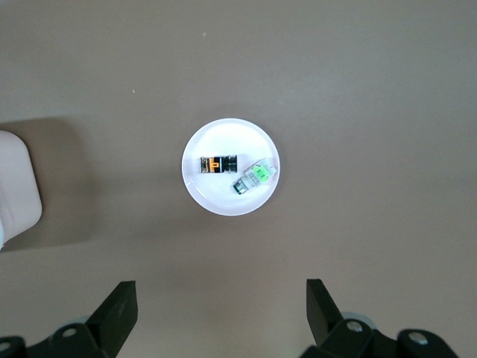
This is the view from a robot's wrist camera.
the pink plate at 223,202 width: 19 cm
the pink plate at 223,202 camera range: 56 cm
